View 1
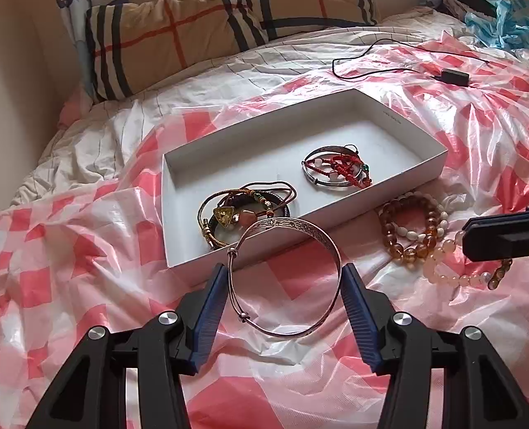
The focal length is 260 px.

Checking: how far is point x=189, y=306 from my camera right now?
It's roughly 9.1 cm from the lens.
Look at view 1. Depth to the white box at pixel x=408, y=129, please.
I'd say 25.7 cm.
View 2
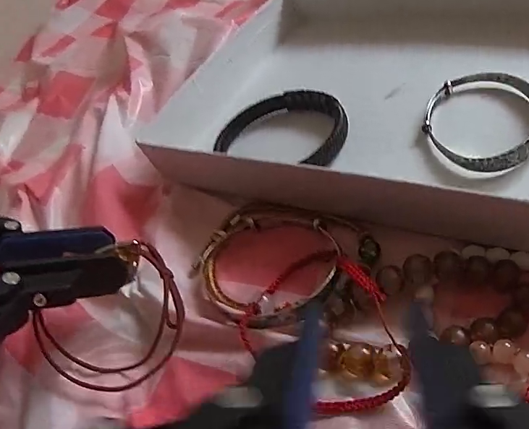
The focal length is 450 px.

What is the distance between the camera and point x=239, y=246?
Roughly 21.1 cm from the viewpoint.
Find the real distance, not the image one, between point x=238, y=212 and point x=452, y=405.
Just about 16.2 cm.
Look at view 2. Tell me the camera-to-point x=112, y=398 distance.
17.1 cm.
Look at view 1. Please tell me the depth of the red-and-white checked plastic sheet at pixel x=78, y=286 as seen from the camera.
The depth is 20.7 cm.
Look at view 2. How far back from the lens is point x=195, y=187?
Roughly 25.3 cm.
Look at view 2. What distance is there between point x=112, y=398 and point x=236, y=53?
I get 23.9 cm.
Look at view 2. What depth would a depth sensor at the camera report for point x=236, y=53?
I'd estimate 30.7 cm.
